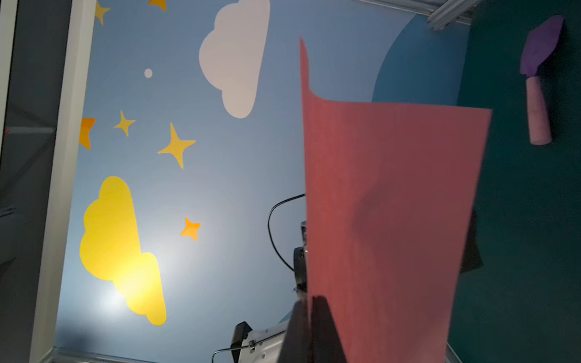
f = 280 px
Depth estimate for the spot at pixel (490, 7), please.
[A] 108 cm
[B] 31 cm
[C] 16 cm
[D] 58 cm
[D] 58 cm
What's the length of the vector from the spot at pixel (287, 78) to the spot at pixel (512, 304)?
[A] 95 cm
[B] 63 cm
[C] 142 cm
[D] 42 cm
[B] 63 cm
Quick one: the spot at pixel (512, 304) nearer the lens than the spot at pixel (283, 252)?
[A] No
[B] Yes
[B] Yes
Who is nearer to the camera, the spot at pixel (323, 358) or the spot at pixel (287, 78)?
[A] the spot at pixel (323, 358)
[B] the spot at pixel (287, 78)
[A] the spot at pixel (323, 358)
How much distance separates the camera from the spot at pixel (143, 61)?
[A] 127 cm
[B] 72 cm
[B] 72 cm
